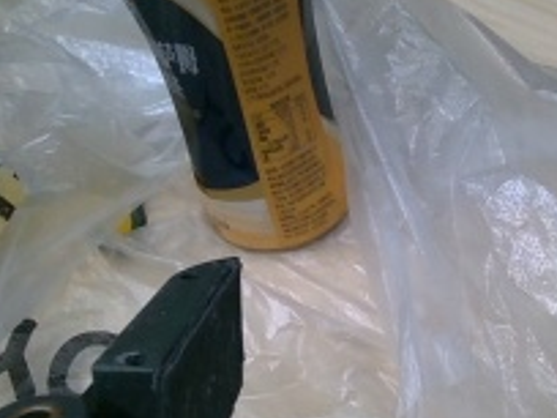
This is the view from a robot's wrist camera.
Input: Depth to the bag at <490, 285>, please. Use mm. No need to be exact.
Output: 173 mm
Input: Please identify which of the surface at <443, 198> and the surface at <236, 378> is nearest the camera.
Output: the surface at <236, 378>
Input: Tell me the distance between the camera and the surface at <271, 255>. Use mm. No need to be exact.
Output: 223 mm
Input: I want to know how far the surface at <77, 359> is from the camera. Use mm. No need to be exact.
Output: 202 mm
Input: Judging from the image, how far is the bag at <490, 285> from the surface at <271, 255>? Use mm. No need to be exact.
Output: 83 mm
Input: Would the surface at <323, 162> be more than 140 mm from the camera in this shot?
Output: yes
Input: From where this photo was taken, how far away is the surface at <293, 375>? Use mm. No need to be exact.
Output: 188 mm
